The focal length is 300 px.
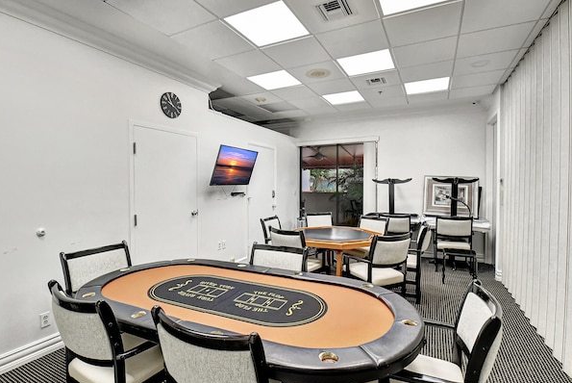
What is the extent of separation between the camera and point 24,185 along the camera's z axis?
8.31ft

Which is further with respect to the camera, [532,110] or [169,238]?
[169,238]

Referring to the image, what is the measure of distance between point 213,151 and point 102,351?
3.62m

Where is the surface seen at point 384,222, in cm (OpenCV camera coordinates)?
(153, 49, 463)

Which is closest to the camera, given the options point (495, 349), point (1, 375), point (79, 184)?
point (495, 349)

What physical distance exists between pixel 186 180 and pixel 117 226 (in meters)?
1.17

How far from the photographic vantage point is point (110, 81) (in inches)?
127

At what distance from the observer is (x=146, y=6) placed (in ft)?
8.28

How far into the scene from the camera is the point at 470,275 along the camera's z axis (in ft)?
15.9

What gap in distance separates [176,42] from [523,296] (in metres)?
4.85

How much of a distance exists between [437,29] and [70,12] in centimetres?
346

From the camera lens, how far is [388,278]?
3093 millimetres

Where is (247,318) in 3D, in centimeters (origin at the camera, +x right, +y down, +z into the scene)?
(-20, 66, 154)

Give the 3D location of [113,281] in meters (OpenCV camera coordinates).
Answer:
(-1.25, 0.65, 2.17)

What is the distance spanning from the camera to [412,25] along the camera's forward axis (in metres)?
2.83

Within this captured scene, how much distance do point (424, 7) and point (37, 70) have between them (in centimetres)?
344

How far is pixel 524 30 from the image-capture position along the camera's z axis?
2.91 metres

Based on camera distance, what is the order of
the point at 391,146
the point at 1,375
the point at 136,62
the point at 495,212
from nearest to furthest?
1. the point at 1,375
2. the point at 136,62
3. the point at 495,212
4. the point at 391,146

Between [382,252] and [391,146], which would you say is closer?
[382,252]

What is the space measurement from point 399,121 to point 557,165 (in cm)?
414

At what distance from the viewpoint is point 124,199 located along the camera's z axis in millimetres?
3377

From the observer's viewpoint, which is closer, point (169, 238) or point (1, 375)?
point (1, 375)

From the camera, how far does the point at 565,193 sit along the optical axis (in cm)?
231
